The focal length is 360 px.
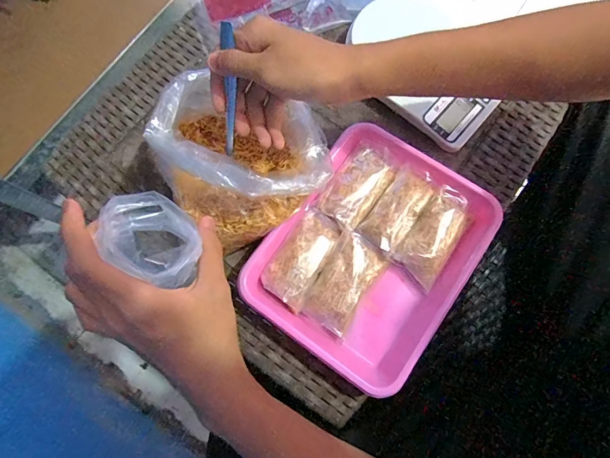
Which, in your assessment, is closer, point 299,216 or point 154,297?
point 154,297

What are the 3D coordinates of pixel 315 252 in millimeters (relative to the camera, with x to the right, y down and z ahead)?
(10, 23, 352)

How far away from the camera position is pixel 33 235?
856 millimetres

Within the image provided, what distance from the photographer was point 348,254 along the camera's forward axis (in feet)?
1.156

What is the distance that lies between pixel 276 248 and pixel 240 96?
143mm

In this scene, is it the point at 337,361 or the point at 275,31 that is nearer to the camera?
the point at 275,31

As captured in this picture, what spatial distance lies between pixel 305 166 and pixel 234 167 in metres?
0.078

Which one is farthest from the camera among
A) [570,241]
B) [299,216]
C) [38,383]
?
[38,383]

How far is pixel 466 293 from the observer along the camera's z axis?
0.496 m

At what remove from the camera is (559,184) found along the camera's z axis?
0.458 meters

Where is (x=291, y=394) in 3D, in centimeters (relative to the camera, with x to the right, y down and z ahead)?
(-1.4, 16.2, 35.8)

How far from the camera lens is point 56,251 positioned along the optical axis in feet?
2.790

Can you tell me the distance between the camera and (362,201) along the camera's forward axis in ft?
1.201

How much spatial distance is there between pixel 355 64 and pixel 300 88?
0.142 feet

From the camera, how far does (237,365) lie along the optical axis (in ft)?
0.828

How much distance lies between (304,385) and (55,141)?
569 millimetres

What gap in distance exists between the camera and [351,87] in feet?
0.891

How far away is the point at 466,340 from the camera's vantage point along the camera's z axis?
1.580 feet

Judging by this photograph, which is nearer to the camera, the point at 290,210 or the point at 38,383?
the point at 290,210

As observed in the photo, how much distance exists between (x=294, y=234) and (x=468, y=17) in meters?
1.340

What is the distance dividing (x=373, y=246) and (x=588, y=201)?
30.3 centimetres

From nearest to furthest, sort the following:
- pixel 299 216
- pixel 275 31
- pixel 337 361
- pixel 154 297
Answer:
1. pixel 154 297
2. pixel 275 31
3. pixel 337 361
4. pixel 299 216

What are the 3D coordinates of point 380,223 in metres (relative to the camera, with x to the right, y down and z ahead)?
(0.073, -0.005, 0.355)
